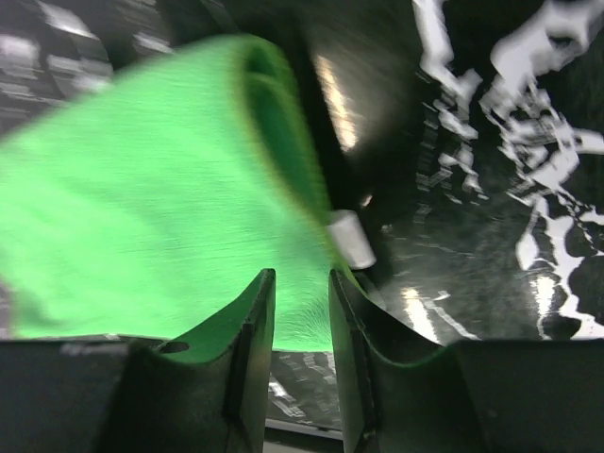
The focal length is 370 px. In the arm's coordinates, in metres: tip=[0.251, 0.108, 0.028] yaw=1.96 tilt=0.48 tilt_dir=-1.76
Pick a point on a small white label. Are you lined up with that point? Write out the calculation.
Small white label: at (346, 231)
Spot straight below the gripper: (310, 265)
Offset right in the picture ~ 0.010 m
Offset up in the picture ~ 0.010 m
Picture right, in the arm's axes = (cos(yaw), sin(yaw)) = (cos(1.96), sin(1.96)) = (-0.379, 0.925)
Picture up, in the arm's axes = (-sin(yaw), cos(yaw)) = (-0.925, -0.379)
Move = offset right * picture right + offset up * picture up = 0.010 * (-0.379, 0.925) + 0.010 * (-0.925, -0.379) = (-0.013, 0.005) m
Target = tip + move = (0.251, 0.108) + (-0.013, 0.005) = (0.238, 0.113) m
Length of the move = sqrt((-0.013)**2 + 0.005**2) = 0.014 m
Lined up (within 0.02 m)? 0.014 < 0.02, so yes
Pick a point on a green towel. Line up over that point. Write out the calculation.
Green towel: at (156, 191)
Spot straight below the gripper: (310, 265)
Offset right in the picture ~ -0.076 m
Offset up in the picture ~ 0.019 m
Picture right, in the arm's axes = (cos(yaw), sin(yaw)) = (cos(1.96), sin(1.96)) = (-0.379, 0.925)
Picture up, in the arm's axes = (-sin(yaw), cos(yaw)) = (-0.925, -0.379)
Move = offset right * picture right + offset up * picture up = -0.076 * (-0.379, 0.925) + 0.019 * (-0.925, -0.379) = (0.011, -0.078) m
Target = tip + move = (0.251, 0.108) + (0.011, -0.078) = (0.262, 0.030) m
Length of the move = sqrt(0.011**2 + (-0.078)**2) = 0.079 m
Lined up already (within 0.02 m)? 0.079 >= 0.02, so no
